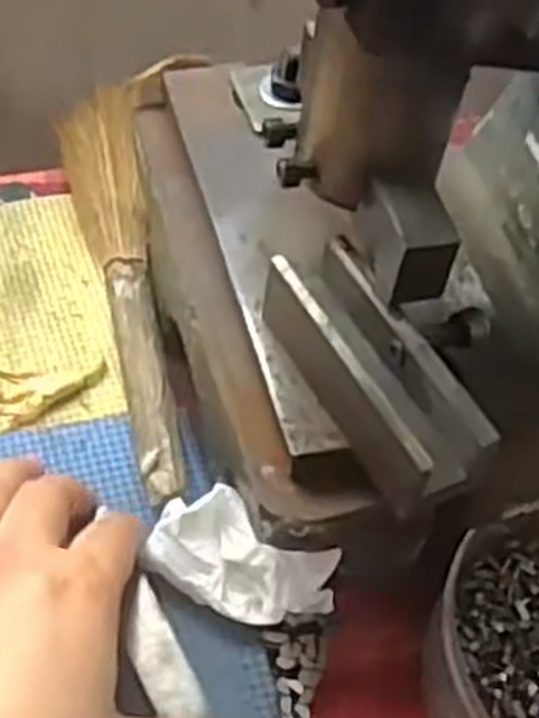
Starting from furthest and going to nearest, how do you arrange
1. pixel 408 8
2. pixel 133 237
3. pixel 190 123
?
pixel 133 237 > pixel 190 123 > pixel 408 8

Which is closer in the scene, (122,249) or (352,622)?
(352,622)

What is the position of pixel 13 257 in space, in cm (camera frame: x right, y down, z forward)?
(-11.8, -4.6, 47.3)

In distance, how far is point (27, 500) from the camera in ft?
1.08

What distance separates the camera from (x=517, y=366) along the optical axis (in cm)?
36.0

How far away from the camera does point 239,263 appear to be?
37.6cm

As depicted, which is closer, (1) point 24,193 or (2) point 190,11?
(1) point 24,193

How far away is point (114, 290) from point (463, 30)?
21.9 centimetres

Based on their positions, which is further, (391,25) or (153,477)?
(153,477)

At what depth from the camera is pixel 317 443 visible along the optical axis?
1.073 feet

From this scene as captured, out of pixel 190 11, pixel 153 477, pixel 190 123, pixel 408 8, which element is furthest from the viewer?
pixel 190 11

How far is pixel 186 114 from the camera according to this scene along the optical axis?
0.43 metres

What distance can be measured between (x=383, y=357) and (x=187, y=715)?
0.14 metres

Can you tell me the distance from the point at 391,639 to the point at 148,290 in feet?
0.59

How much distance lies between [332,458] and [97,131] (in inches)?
9.76

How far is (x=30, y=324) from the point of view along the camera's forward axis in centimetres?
44.7

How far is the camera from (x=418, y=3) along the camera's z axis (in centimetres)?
26.5

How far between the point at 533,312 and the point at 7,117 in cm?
40.9

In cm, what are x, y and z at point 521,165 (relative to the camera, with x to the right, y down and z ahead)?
(9.7, -7.4, 41.1)

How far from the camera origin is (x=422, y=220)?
31.8 centimetres

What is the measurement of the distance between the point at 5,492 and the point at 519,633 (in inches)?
7.79

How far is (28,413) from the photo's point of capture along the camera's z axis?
416 mm

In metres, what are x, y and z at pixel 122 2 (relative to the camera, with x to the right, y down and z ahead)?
(-0.090, -0.214, 0.640)
